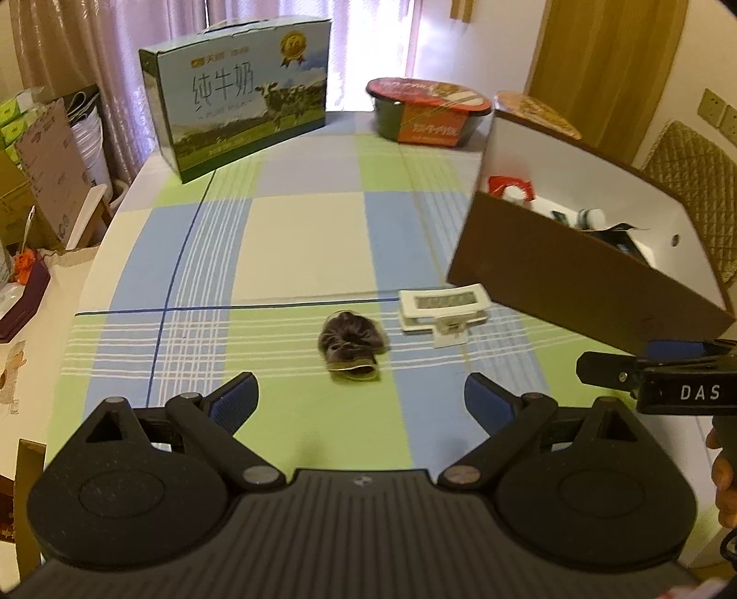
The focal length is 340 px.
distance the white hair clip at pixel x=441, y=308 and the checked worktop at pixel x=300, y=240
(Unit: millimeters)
Just about 174 millimeters.
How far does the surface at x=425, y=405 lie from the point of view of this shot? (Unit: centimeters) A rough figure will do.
The surface at x=425, y=405 sits about 27 centimeters away.
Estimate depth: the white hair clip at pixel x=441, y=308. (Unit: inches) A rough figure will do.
Roughly 12 inches from the viewpoint.
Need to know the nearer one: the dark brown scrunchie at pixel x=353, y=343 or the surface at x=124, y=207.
It's the dark brown scrunchie at pixel x=353, y=343.
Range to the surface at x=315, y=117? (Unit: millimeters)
Roughly 530 millimeters from the viewpoint.
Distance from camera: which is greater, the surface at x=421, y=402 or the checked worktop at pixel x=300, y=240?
The checked worktop at pixel x=300, y=240 is the farther one.
